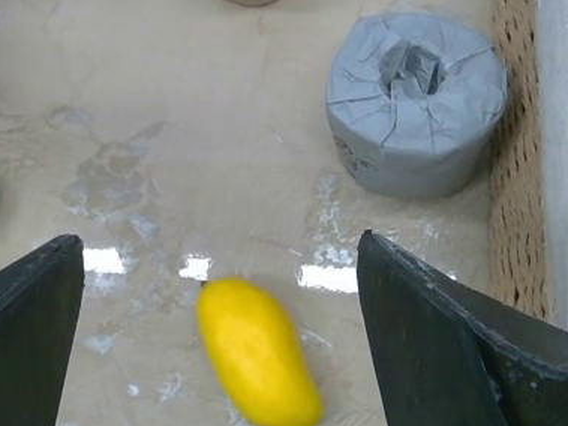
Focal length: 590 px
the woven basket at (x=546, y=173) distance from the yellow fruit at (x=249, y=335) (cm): 21.5
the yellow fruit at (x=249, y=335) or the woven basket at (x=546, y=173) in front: woven basket
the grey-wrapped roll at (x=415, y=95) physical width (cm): 10.6
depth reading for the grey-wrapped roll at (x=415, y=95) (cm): 37.3
